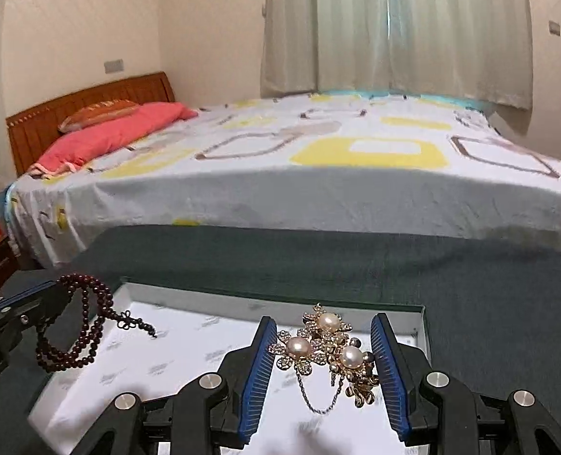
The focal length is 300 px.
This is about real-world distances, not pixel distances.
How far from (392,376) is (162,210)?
1.864ft

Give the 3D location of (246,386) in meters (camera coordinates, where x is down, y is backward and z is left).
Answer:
(0.043, -0.073, 0.011)

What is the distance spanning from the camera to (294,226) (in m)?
0.47

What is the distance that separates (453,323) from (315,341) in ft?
0.67

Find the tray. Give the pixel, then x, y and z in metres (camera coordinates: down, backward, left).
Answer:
(421, 328), at (0.082, -0.210, -0.112)

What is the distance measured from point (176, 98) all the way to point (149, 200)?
1.85 metres

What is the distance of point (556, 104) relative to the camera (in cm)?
111.2

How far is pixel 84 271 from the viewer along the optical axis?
43.2 cm

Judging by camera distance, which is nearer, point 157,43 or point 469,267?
point 469,267

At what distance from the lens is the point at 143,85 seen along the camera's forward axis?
5.910 ft

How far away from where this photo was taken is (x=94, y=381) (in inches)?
8.83

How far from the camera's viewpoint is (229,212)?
0.51 m

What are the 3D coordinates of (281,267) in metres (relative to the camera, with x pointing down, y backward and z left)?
(0.049, -0.369, -0.001)

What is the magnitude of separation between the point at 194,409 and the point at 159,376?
0.21 m

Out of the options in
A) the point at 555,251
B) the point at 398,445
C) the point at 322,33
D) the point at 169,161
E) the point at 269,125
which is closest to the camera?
the point at 398,445

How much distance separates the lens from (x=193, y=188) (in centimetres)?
53.2

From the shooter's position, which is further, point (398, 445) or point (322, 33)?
point (322, 33)

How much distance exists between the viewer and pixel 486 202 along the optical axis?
343mm
